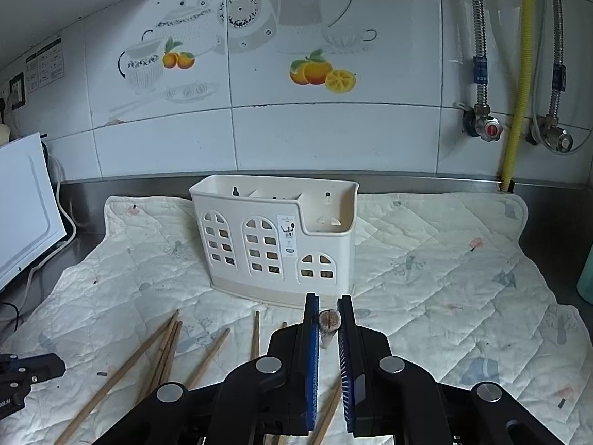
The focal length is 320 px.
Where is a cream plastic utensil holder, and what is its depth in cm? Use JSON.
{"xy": [277, 237], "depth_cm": 34.0}
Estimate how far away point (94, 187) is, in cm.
54.0
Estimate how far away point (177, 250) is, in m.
0.500
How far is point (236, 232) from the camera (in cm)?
35.4
